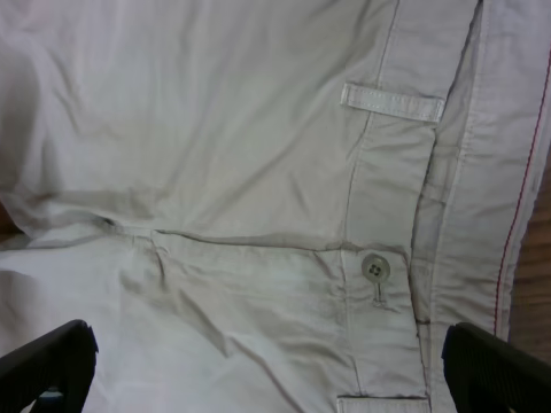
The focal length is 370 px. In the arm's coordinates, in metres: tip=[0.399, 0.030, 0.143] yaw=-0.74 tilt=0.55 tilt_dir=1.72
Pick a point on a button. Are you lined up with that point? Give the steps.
Button: pixel (375, 265)
Going straight down, the gripper lands at: (375, 242)
Offset right in the picture ≈ 0.001 m
Offset up in the picture ≈ -0.014 m
Picture right, in the arm's axes = (cos(yaw), sin(yaw)) = (cos(-0.74), sin(-0.74)) = (0.738, -0.674)
Picture up, in the arm's axes = (-sin(yaw), cos(yaw)) = (0.674, 0.738)
Move = offset right × picture right + offset up × picture up = 0.001 × (0.738, -0.674) + (-0.014) × (0.674, 0.738) = (-0.009, -0.011) m
Goal = tip + move = (0.399, 0.030) + (-0.009, -0.011) = (0.390, 0.019) m
Length of the move = √((-0.009)² + (-0.011)²) = 0.014 m
Lined up (within 0.02 m)? 0.014 < 0.02, so yes
